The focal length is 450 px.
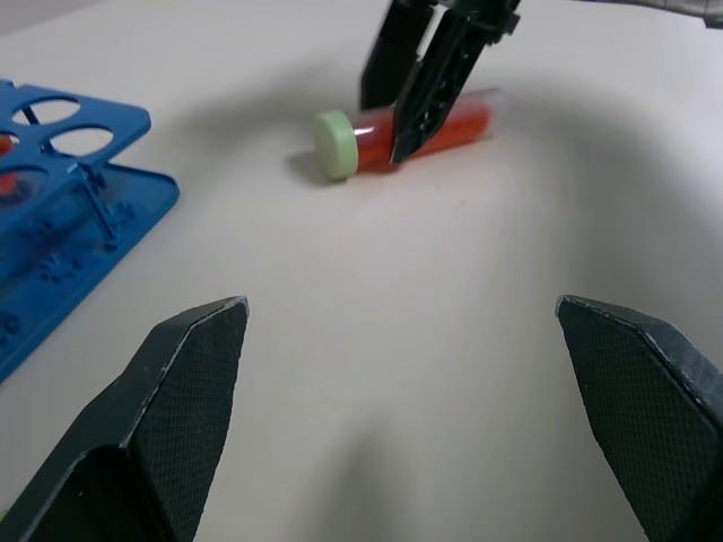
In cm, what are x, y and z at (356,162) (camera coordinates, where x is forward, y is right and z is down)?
(23.4, -0.3, -5.8)

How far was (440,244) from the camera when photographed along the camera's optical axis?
0.209 meters

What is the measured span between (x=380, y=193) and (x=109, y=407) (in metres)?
0.190

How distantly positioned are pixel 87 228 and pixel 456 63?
187 mm

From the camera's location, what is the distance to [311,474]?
0.135m

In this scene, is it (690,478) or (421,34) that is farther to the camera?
(421,34)

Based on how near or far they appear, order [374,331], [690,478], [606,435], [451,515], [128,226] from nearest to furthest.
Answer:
[690,478] < [606,435] < [451,515] < [374,331] < [128,226]

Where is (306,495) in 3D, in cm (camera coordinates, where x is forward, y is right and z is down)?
(13.1, -1.6, 6.6)

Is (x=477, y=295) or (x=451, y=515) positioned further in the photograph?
(x=477, y=295)

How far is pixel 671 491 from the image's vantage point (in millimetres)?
64

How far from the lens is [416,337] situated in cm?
17.1

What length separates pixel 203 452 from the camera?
74 millimetres

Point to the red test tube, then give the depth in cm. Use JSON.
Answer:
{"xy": [458, 123], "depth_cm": 25.5}

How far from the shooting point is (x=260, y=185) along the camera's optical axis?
0.241 m

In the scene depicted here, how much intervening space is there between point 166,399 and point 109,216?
186 millimetres

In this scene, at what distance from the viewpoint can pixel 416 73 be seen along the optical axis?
21.5 centimetres

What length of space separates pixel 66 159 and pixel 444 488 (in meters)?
0.188

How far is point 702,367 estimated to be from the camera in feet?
0.213
